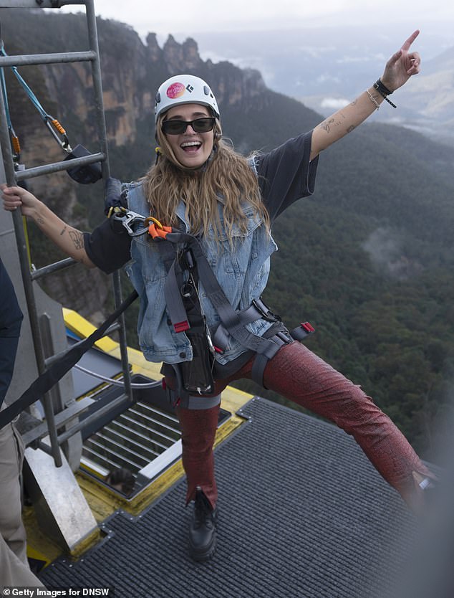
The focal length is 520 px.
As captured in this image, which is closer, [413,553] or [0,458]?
[413,553]

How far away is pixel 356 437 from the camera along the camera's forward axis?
1.85 m

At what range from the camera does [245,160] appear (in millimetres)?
1971

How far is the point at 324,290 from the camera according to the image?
36.1 metres

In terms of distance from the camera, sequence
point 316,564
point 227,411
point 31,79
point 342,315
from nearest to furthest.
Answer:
point 316,564 → point 227,411 → point 31,79 → point 342,315

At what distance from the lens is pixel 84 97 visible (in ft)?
142

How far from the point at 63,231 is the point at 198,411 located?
943mm

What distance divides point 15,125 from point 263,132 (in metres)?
35.5

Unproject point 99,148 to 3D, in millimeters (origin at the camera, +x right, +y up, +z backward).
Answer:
(-546, 645, -2219)

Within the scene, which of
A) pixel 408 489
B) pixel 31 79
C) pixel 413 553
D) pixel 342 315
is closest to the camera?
pixel 413 553

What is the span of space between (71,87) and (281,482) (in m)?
44.2

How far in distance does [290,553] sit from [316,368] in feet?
3.94

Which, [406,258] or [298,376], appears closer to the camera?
[298,376]

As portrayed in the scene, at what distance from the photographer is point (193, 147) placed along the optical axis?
1892mm

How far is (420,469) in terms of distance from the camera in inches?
68.3

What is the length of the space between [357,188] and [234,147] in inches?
1659

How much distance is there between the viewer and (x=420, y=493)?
168cm

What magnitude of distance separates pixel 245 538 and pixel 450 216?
41.0 feet

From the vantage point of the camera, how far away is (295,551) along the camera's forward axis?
2576 mm

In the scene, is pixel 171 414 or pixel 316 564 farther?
pixel 171 414

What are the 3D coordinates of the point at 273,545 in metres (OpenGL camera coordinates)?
(0.24, -1.25, -2.62)

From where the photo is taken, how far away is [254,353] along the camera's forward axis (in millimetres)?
2010

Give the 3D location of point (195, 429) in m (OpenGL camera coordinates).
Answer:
(-0.14, -0.58, -2.29)
